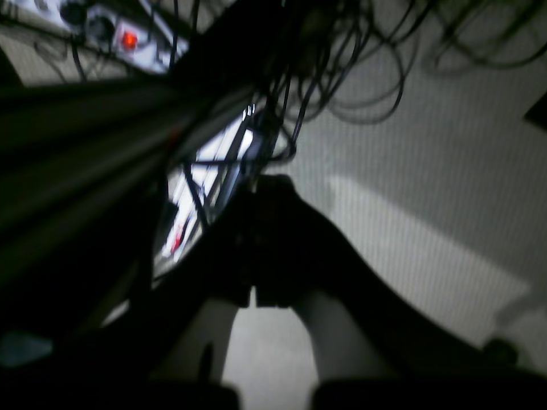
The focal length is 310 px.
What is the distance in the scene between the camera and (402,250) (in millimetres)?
680

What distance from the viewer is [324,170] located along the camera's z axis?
2.046 feet

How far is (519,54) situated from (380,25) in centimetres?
22.5

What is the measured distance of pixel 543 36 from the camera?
480mm

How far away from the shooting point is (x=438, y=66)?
1.702 ft

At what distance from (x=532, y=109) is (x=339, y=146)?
0.324 meters

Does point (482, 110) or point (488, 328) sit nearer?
point (482, 110)

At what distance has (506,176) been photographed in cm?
58.5

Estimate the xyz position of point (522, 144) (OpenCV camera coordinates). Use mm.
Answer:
(442, -108, 556)

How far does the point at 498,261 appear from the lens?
0.663 meters

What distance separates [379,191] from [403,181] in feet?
0.161

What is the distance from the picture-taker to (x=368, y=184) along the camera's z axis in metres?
0.626

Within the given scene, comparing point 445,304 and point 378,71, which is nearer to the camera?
point 378,71

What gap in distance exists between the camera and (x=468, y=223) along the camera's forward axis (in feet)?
2.082

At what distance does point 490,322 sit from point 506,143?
43.5 centimetres

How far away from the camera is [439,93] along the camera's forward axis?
537 millimetres

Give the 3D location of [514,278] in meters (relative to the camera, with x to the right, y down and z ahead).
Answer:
(0.522, 0.159, 0.677)

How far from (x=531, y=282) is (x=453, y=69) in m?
0.497

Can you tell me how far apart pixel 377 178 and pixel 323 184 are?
4.12 inches

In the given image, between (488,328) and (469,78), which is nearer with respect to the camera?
(469,78)

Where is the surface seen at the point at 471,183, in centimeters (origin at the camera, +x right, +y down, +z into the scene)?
(37.8, -4.2, 59.9)
